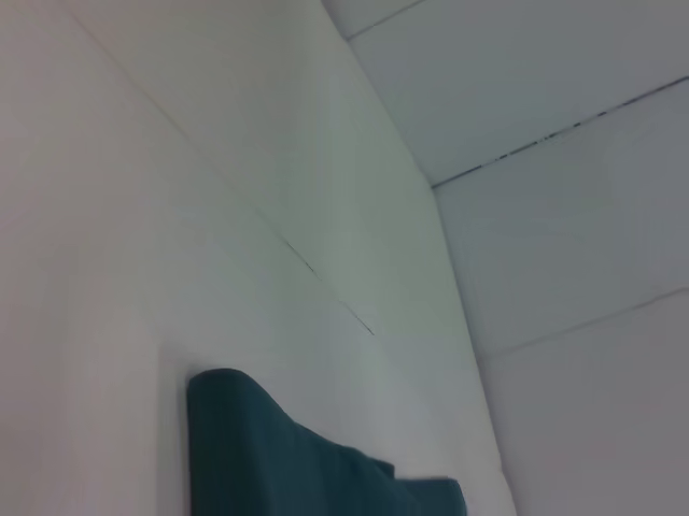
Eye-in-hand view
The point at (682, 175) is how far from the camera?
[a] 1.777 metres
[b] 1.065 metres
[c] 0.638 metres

[b]

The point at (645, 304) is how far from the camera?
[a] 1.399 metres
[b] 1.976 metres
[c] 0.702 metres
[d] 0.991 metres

[d]

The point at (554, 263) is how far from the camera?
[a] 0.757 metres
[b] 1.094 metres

[b]

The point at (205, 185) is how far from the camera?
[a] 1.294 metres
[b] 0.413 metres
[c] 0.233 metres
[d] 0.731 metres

[b]

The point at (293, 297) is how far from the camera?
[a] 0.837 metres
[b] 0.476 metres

[b]

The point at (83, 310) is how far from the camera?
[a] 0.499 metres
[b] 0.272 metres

[b]

